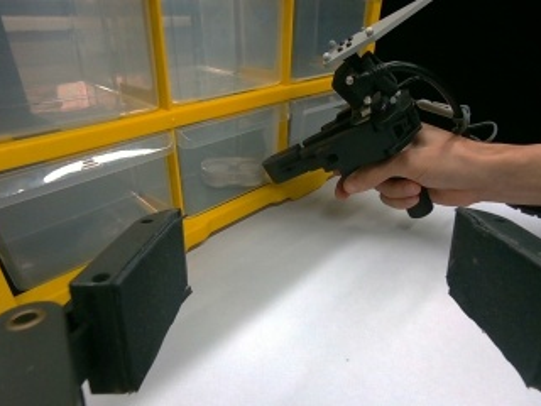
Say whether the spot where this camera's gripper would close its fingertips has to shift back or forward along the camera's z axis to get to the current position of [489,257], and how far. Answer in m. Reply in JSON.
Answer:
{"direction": "back", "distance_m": 0.029}

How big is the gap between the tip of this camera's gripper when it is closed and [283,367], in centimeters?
14.4

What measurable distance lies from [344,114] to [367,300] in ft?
0.528

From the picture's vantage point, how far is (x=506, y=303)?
0.260 feet

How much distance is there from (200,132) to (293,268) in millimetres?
130

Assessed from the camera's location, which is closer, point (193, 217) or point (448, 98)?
point (448, 98)

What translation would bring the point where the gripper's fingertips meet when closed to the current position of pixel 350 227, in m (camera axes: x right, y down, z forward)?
(0.063, 0.016, 0.243)

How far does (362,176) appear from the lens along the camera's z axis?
30.3 centimetres

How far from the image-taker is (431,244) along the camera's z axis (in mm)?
336

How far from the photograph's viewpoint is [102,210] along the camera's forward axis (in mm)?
254

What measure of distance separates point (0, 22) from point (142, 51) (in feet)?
0.238

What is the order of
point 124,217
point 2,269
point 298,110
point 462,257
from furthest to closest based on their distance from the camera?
point 298,110
point 124,217
point 2,269
point 462,257

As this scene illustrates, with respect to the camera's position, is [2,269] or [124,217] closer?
[2,269]

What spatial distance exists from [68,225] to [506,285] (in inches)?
9.62

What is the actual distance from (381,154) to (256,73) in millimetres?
124

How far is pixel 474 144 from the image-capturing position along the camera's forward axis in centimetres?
27.9

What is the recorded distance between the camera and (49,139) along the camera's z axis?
20.7 cm

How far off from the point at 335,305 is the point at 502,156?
6.75 inches

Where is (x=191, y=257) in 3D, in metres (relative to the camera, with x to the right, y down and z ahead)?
(-0.065, 0.045, 0.307)

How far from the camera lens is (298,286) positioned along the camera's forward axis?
11.16 inches

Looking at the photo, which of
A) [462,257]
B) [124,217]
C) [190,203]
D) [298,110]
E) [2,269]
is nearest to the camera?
[462,257]

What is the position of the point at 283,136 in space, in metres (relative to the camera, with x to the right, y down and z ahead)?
(0.013, -0.065, 0.358)

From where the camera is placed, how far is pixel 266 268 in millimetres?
300

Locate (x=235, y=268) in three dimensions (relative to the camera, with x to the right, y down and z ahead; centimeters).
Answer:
(-2.8, 5.3, 29.9)

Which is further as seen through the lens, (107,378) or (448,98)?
(448,98)

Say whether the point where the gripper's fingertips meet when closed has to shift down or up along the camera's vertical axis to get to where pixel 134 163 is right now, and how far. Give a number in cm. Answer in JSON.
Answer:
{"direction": "up", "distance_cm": 3.3}

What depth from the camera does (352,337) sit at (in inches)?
9.56
